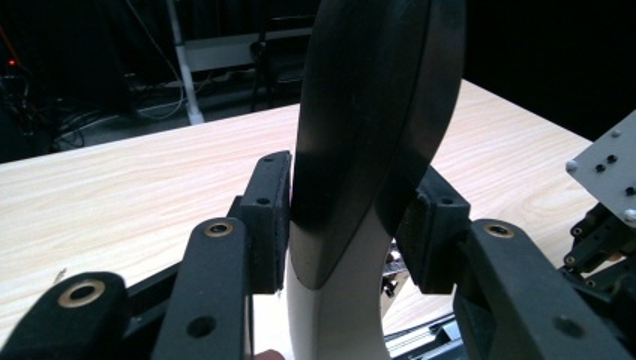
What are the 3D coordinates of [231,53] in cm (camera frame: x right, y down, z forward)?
(-42.8, -63.1, 161.2)

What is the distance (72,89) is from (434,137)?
6.563 ft

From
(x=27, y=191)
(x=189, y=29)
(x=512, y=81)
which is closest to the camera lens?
(x=27, y=191)

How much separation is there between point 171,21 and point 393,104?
5.388ft

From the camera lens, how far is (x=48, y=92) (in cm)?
163.6

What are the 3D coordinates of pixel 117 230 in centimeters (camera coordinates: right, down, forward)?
(-20.7, 5.2, 33.4)

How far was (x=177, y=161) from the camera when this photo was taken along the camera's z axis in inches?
16.74

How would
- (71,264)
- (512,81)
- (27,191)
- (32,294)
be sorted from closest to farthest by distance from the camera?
(32,294)
(71,264)
(27,191)
(512,81)

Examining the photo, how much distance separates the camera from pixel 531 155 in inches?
18.10

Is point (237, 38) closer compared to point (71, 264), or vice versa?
point (71, 264)

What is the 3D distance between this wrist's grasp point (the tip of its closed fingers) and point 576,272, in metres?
0.236

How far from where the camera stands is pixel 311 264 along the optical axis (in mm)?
96

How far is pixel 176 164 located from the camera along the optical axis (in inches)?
16.60

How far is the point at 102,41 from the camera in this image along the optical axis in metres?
1.286

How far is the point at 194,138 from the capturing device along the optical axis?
0.467 meters

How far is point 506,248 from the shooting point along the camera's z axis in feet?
0.223

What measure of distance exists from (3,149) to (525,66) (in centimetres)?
191.4

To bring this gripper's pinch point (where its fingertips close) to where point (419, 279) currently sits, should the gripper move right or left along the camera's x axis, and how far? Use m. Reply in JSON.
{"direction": "right", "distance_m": 0.018}

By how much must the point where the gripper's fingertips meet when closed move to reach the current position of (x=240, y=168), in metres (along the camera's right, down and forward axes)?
(-0.108, -0.022, 0.304)

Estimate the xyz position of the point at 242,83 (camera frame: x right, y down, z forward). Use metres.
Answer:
(-0.479, -0.614, 2.058)

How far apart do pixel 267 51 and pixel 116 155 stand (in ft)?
2.915

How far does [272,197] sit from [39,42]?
1988 millimetres

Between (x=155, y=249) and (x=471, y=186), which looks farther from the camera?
(x=471, y=186)

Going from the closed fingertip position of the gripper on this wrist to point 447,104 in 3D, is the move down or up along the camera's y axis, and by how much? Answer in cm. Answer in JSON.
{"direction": "up", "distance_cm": 2.4}

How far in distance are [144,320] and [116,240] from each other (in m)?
0.311

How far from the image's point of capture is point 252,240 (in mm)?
81

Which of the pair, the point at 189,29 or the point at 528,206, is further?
the point at 189,29
